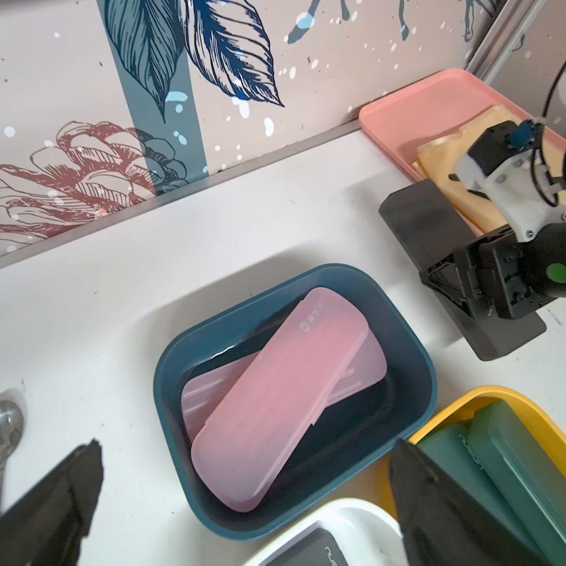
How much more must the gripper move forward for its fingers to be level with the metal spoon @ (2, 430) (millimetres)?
145 millimetres.
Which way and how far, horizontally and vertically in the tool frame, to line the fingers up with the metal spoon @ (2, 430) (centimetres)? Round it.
23 centimetres to the left, 17 centimetres down.
